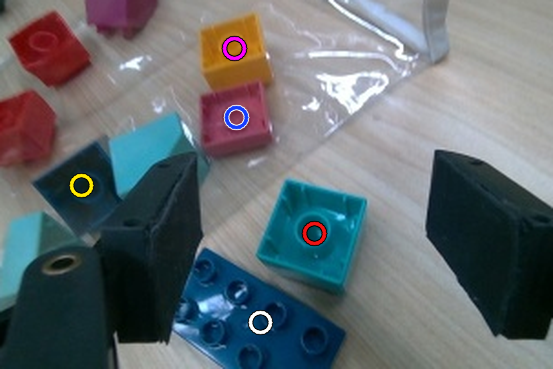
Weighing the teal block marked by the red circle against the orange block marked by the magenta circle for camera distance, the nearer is the teal block.
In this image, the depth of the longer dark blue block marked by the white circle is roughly 140 mm.
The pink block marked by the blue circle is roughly 32 mm across.
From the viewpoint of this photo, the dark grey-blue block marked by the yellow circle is 172 mm away.
